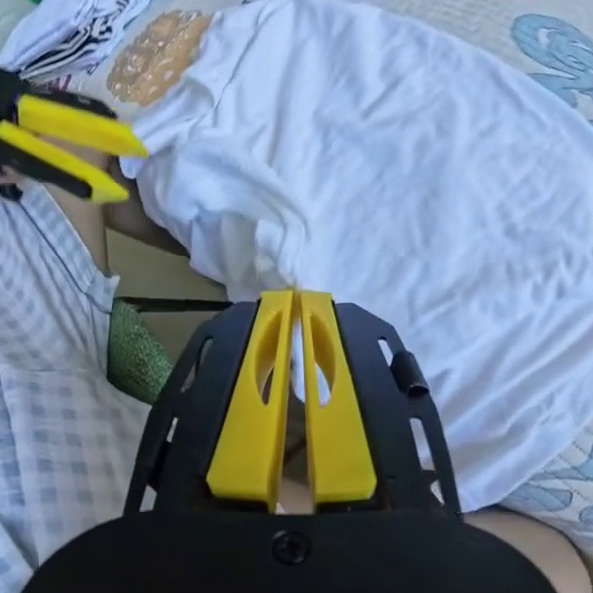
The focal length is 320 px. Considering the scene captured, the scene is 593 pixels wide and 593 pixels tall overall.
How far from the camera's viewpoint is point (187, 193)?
0.310m

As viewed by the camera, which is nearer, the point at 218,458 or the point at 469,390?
the point at 218,458

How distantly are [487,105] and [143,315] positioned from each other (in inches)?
16.88

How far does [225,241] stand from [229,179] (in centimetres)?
5.9

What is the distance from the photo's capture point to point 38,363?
8.22 inches

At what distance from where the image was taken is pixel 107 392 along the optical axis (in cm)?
24.4

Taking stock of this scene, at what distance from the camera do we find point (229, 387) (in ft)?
0.258

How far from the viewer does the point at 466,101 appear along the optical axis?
8.43 inches

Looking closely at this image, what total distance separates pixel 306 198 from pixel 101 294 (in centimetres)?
24.5

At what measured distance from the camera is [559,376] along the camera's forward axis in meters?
0.175

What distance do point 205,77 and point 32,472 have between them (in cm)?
40.0

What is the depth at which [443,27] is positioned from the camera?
222 millimetres

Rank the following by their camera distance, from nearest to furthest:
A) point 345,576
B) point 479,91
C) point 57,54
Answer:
point 345,576 → point 479,91 → point 57,54

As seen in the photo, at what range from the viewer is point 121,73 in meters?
0.380

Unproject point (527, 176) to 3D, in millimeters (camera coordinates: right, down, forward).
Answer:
(174, -90, 196)

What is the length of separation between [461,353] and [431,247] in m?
0.078

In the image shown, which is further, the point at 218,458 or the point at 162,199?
the point at 162,199

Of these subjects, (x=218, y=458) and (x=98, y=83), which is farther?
(x=98, y=83)

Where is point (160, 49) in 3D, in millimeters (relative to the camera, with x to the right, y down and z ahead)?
(-195, -357, 359)

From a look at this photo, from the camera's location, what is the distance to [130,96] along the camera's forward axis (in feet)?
1.199

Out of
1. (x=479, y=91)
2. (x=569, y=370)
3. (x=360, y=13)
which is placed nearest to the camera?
(x=569, y=370)

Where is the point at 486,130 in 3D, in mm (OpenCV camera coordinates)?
(150, -130, 208)

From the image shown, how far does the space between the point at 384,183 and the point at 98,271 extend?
1.018 ft
